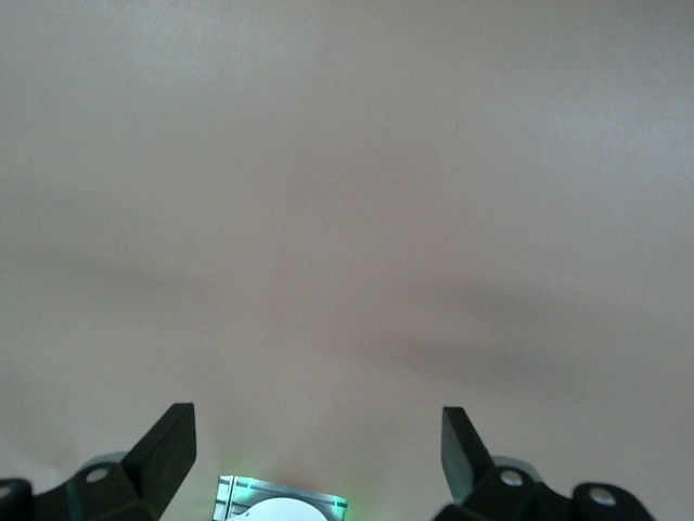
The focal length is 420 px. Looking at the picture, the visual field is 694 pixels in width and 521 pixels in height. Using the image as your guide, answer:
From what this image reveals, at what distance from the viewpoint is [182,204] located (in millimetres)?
520

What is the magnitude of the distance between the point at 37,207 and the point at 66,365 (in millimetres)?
220

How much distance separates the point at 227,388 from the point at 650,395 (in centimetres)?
58.3

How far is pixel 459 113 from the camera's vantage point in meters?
0.48

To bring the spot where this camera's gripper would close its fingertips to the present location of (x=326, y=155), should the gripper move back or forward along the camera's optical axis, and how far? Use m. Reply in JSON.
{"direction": "forward", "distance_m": 0.337}

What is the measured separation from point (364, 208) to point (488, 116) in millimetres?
179

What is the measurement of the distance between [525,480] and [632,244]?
52.4cm

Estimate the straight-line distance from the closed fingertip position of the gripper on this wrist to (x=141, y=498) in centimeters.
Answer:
6.9

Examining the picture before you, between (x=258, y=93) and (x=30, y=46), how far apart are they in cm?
26.5

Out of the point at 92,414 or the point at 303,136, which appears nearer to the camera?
the point at 303,136

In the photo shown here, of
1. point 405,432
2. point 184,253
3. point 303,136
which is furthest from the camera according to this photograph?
point 405,432

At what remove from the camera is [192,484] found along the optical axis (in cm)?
63.0

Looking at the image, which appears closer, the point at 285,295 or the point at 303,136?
the point at 303,136

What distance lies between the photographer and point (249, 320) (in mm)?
558

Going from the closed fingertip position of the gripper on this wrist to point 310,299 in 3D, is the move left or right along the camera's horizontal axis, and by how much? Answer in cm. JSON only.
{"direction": "left", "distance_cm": 4.0}

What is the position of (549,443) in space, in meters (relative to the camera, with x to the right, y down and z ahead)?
(0.284, 0.258, 0.592)

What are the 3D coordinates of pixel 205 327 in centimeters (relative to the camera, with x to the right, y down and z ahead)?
(-19.3, 8.7, 56.2)

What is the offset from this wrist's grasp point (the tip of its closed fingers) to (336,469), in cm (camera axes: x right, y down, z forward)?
(-0.8, 24.5, 45.1)

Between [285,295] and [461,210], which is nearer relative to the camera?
[461,210]

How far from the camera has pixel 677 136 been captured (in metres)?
0.48

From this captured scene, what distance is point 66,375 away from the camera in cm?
58.6

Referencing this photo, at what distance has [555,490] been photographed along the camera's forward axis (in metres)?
0.61

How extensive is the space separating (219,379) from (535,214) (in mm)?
469

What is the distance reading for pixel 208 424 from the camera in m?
0.60

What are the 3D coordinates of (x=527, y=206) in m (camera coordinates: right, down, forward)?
(0.217, -0.067, 0.510)

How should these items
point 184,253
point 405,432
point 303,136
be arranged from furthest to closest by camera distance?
point 405,432 → point 184,253 → point 303,136

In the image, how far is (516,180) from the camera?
1.648 ft
